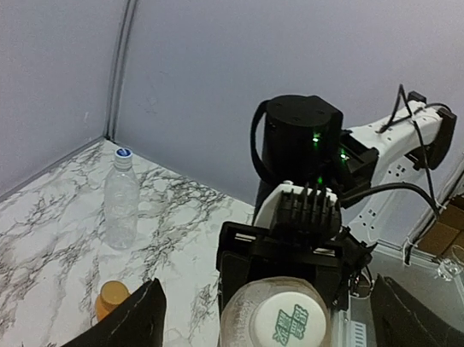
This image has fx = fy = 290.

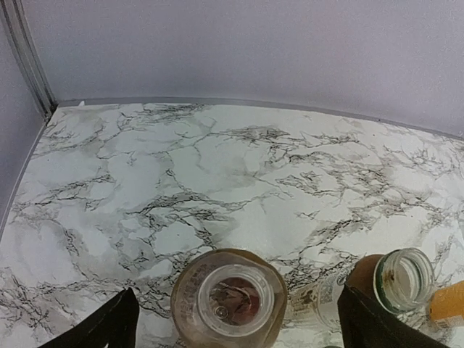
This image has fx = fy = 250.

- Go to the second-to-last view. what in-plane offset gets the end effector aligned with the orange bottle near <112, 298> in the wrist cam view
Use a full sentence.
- You point straight at the orange bottle near <112, 298> after moving 0.200 metres left and 0.215 metres down.
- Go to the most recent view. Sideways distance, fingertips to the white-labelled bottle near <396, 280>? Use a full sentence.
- Centering the tool tip on the white-labelled bottle near <396, 280> calls for a sideways translation of 0.088 metres right.
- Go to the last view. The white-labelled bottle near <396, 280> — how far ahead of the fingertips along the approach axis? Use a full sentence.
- The remaining forward travel before the fingers are even with the white-labelled bottle near <396, 280> is 0.013 metres.
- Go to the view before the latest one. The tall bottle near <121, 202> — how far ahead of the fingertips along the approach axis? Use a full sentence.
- For the fingertips to be even with the tall bottle near <121, 202>, the arm must advance 0.306 metres.
